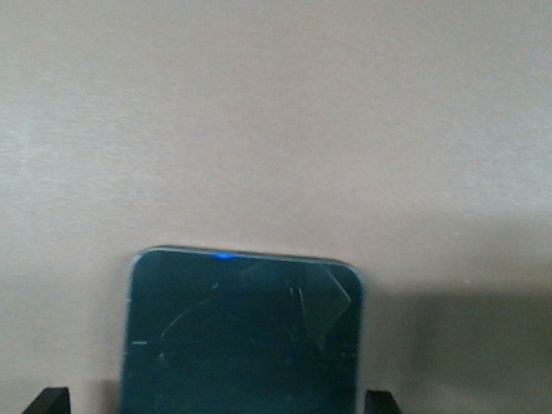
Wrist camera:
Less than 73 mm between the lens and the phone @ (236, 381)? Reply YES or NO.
NO.
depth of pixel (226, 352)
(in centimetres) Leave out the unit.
15.8
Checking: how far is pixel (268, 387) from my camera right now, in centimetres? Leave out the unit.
15.7
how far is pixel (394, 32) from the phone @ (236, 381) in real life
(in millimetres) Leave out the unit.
127
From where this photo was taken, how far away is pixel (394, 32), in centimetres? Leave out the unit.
17.2
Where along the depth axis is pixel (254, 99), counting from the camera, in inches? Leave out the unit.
6.6
